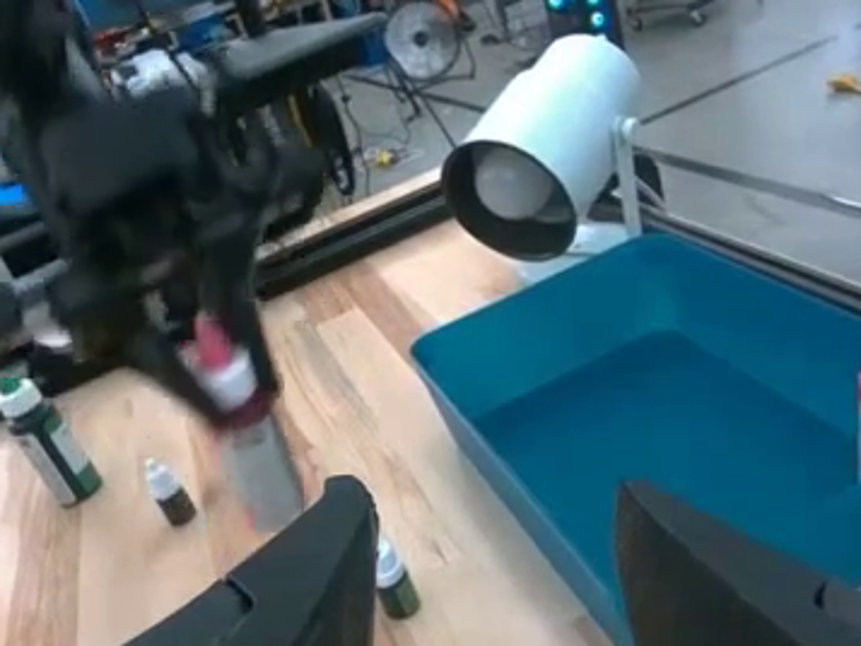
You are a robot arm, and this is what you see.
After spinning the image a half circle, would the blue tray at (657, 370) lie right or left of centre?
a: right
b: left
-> b: left
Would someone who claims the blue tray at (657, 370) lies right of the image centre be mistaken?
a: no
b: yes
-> a: no
